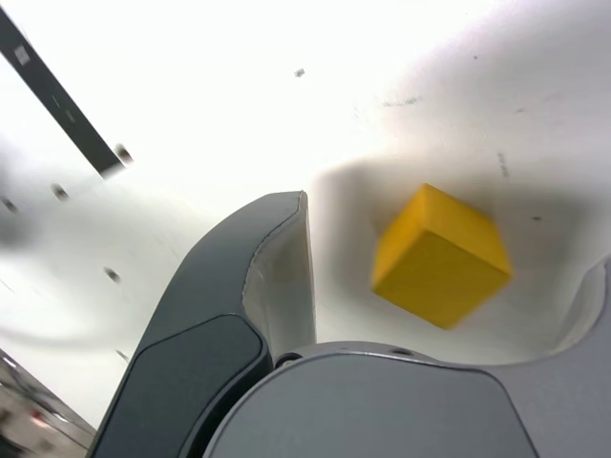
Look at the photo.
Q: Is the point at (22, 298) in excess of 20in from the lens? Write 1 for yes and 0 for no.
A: 0
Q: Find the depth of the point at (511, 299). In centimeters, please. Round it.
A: About 20cm.
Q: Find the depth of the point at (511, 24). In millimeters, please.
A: Somewhere near 131mm.
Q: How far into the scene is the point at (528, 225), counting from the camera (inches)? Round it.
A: Around 7in.
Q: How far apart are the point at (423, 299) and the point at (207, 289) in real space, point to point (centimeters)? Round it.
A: roughly 11cm
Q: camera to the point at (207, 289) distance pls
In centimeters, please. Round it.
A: Close to 8cm.
